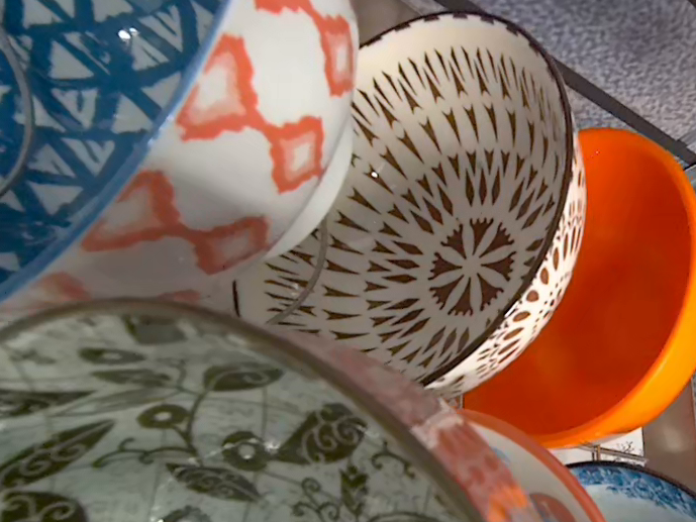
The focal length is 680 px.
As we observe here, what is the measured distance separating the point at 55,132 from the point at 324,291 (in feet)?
0.258

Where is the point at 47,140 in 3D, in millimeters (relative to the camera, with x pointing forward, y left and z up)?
(212, 71, 27)

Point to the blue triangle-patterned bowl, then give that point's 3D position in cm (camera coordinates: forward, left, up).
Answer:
(84,34), at (21.6, 6.3, 5.4)

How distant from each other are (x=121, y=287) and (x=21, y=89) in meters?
0.083

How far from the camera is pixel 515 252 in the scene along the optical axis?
0.215 m

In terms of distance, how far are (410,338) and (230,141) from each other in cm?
11.3

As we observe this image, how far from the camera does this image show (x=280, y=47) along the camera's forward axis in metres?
0.133

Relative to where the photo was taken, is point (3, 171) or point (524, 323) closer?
point (524, 323)

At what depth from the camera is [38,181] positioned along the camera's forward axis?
0.680ft

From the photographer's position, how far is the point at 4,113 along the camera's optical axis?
21.0cm

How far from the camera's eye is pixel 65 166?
21.1 centimetres

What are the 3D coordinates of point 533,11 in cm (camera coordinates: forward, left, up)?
(35.1, -9.7, 12.0)

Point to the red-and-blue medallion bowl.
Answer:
(528, 494)

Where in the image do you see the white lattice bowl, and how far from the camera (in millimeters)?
(453,211), 240 millimeters

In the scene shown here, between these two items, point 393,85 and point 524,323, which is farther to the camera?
point 393,85

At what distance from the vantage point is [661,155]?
210mm

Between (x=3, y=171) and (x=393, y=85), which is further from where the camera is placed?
(x=393, y=85)

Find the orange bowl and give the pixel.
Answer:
(619,287)

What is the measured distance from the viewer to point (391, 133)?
0.241 m

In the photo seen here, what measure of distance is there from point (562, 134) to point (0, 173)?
0.454ft

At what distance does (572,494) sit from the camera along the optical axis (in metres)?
0.132
